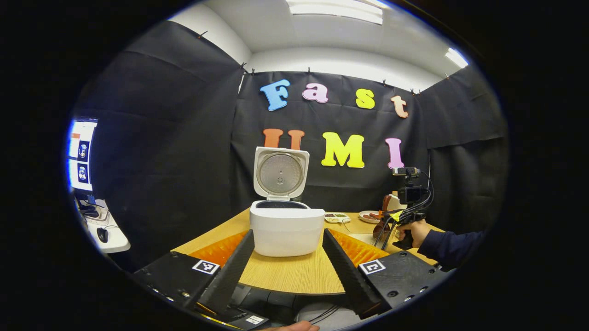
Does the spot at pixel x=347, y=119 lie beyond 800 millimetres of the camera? yes
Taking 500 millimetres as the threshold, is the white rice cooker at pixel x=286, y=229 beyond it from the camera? no
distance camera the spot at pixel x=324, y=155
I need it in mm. 1072 millimetres
